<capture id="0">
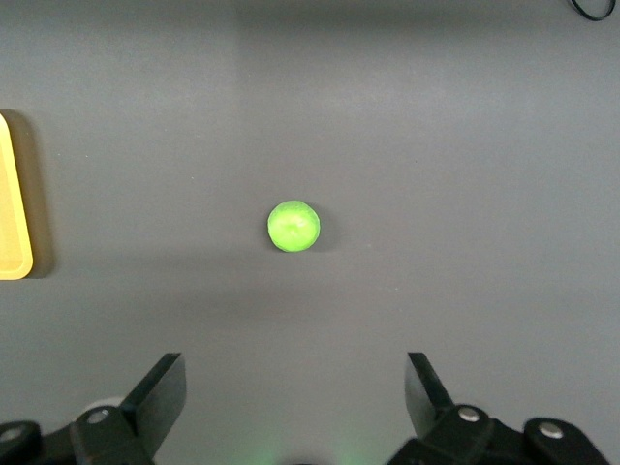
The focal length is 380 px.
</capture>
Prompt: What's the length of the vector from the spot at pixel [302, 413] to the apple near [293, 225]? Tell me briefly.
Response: Looks like 13.8 inches.

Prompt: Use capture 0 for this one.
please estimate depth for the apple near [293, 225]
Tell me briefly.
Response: Somewhere near 20.1 inches.

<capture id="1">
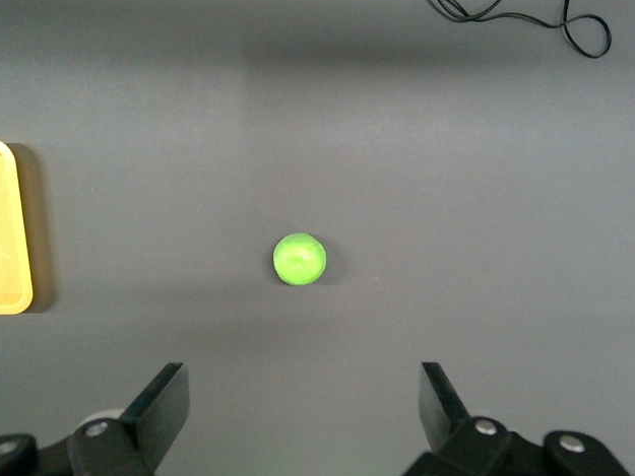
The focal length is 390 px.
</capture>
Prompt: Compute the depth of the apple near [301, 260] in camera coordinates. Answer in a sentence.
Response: That's 20.8 inches.

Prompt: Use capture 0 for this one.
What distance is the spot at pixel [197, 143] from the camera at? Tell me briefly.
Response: Estimated at 21.7 inches.

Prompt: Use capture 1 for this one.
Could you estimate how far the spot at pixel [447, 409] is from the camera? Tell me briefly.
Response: 4.5 inches.

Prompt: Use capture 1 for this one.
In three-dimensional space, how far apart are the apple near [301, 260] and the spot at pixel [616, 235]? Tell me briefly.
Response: Around 18.9 inches, point to point.

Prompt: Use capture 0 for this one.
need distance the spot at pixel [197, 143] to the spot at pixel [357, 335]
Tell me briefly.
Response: Estimated: 15.4 inches.

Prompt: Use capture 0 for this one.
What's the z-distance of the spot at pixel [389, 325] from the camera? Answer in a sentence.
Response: Its depth is about 24.1 inches.

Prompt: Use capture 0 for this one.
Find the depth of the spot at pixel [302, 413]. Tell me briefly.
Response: Close to 25.5 inches.

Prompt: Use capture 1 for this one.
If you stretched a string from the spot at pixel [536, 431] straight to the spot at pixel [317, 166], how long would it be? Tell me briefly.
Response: About 22.0 inches.

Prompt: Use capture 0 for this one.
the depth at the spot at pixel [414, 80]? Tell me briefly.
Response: Estimated at 20.9 inches.

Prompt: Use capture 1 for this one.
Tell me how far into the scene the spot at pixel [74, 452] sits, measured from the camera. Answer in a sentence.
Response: I'd say 3.9 inches.

